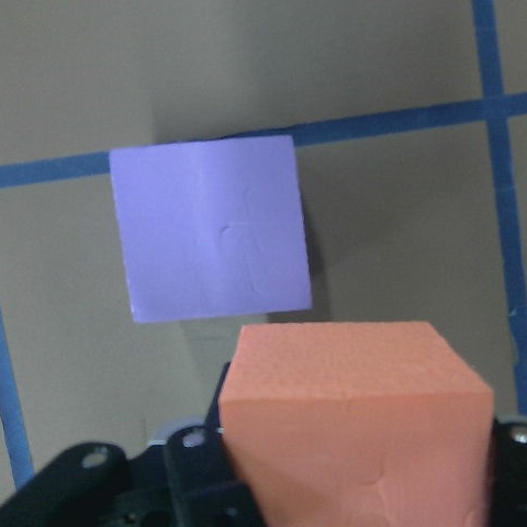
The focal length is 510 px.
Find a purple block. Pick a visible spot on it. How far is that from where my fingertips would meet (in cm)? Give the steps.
Where the fingertips would meet: at (342, 386), depth ≈ 15.9 cm
Purple block: at (210, 214), depth ≈ 17.3 cm
Forward = object depth - fingertip depth = 17.3 - 15.9 = 1.4 cm
Right of the fingertips ≈ -4.4 cm
Down from the fingertips ≈ -5.5 cm
Distance = √(forward² + right² + down²) = √(1.4² + (-4.4)² + (-5.5)²) = 7.2 cm
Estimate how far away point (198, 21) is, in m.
0.22
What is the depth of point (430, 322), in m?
0.24
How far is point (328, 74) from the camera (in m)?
0.23
